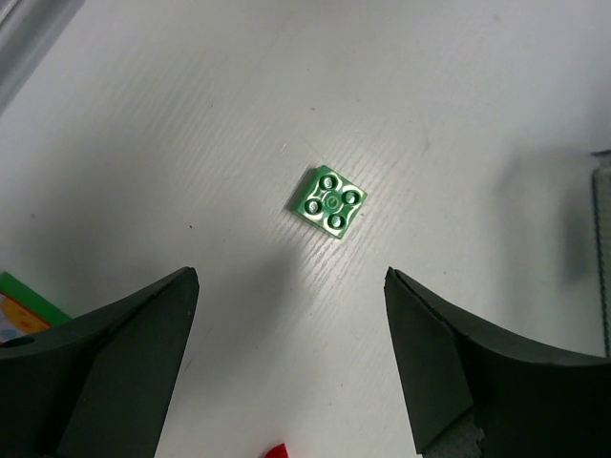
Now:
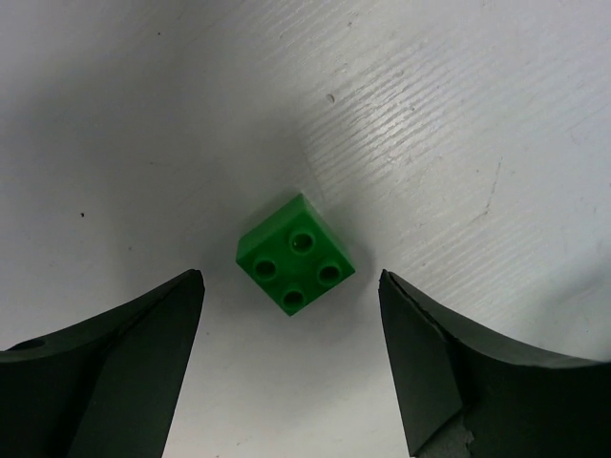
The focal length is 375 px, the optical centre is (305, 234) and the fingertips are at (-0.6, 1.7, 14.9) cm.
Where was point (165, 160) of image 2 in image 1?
[233, 176]
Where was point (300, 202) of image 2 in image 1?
[320, 168]
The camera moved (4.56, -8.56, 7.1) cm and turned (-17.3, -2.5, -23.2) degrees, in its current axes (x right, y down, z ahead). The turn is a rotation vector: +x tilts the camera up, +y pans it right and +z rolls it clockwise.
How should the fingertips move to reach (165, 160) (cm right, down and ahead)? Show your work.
Match in image 1: (233, 176)
Lens distortion: small
With the camera's turn undone = (233, 176) rotated by (17.3, 2.5, 23.2) degrees = (298, 30)
Parallax in x = 298 - 165 = 133 px
Pixels from centre = 298 - 305 = -7 px
Depth = (focal length × move right - pixels from centre × move ahead) / parallax = (375 × 4.56 - (-7) × 7.1) / 133 = (1710 - (-49.7)) / 133 = 1759.7 / 133 = 13.2 cm
Right of the camera = (x - centre x) × depth / focal length = (165 - 305) × 13.2 / 375 = -4.9 cm
Down from the camera = (y - centre y) × depth / focal length = (160 - 234) × 13.2 / 375 = -2.6 cm
From the fingertips = (right, down, depth) - fingertips = (-4.9, -2.6, 13.2) - (-0.6, 1.7, 14.9) = (-4.3, -4.3, -1.7) cm
Would the fingertips close on that exact spot? no
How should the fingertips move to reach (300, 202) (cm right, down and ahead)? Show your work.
Match in image 1: (320, 168)
Lens distortion: small
With the camera's turn undone = (320, 168) rotated by (17.3, 2.5, 23.2) degrees = (390, 60)
Parallax in y = 60 - 202 = -142 px
Pixels from centre = 60 - 234 = -174 px
Depth = (focal length × move down - pixels from centre × move ahead) / parallax = (375 × (-8.56) - (-174) × 7.1) / (-142) = (-3210 - (-1235.4)) / (-142) = -1974.6 / (-142) = 13.9 cm
Right of the camera = (x - centre x) × depth / focal length = (300 - 305) × 13.9 / 375 = -0.2 cm
Down from the camera = (y - centre y) × depth / focal length = (202 - 234) × 13.9 / 375 = -1.2 cm
From the fingertips = (right, down, depth) - fingertips = (-0.2, -1.2, 13.9) - (-0.6, 1.7, 14.9) = (0.4, -2.9, -1.0) cm
Would the fingertips close on that exact spot? no
